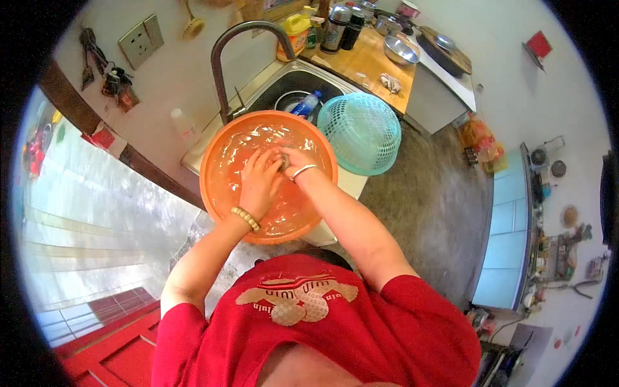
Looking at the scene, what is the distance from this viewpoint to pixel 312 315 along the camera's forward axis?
0.740ft

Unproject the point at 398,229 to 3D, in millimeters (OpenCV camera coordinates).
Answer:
(669, 240, 1493)

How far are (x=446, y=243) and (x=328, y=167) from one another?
1.621 meters

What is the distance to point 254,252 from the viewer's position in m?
1.204

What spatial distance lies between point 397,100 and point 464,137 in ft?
5.963

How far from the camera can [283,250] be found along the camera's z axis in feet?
4.089

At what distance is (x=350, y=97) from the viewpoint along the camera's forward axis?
62.2cm

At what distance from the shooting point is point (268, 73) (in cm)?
68.8

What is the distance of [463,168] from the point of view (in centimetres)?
180.9

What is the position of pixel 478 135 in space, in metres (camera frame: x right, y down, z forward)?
(2.117, -0.847, 1.812)

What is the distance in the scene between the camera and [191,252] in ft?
0.972

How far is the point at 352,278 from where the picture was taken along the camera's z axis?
0.298 m

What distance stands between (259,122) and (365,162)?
37.4 centimetres

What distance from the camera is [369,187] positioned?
1.534m

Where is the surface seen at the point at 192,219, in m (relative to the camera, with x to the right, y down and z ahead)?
(-0.818, 0.131, 1.122)
